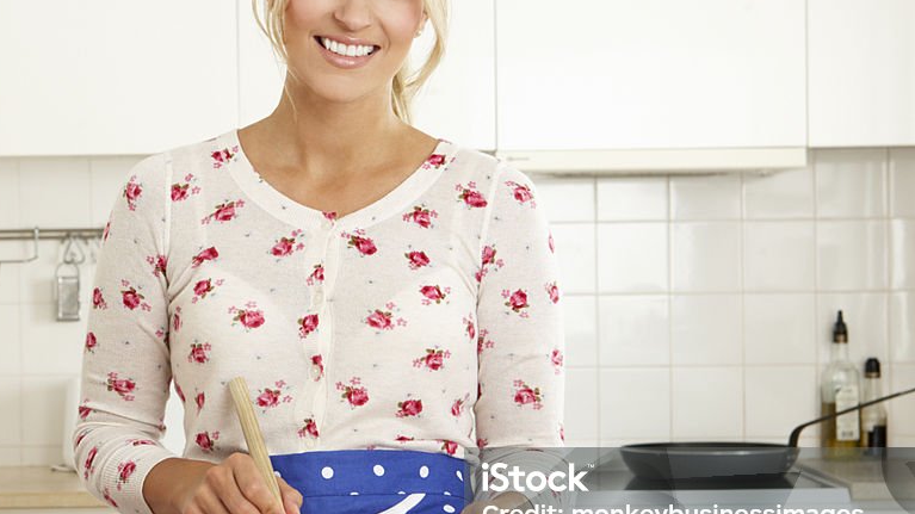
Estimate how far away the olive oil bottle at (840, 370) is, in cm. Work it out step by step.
Endpoints: (840, 311), (839, 448)
Physical size ≈ 28.7 cm
Size in pixels = √((840 - 839)² + (448 - 311)²) = 137 px
Focal length ≈ 1410 px
Depth = focal length · physical size / size in pixels = 1410 · 28.7 / 137 = 295.4 cm
